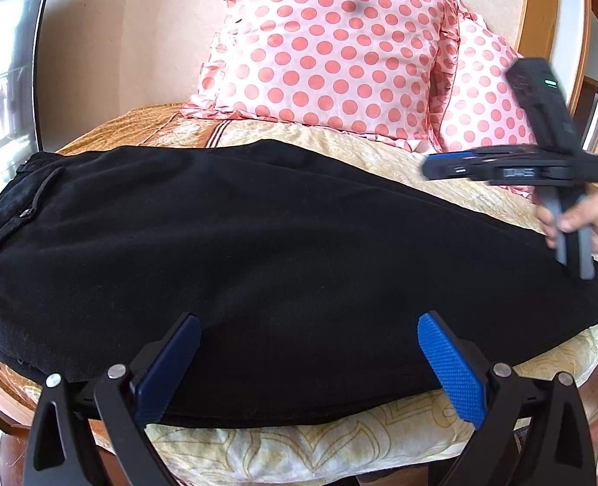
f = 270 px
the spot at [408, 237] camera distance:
7.5 inches.
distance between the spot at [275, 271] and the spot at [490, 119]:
23.3 inches.
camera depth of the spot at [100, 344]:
3.6 inches.
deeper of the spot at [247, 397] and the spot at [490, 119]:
The spot at [490, 119].
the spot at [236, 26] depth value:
15.9 inches.
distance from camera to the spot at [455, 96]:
18.2 inches.
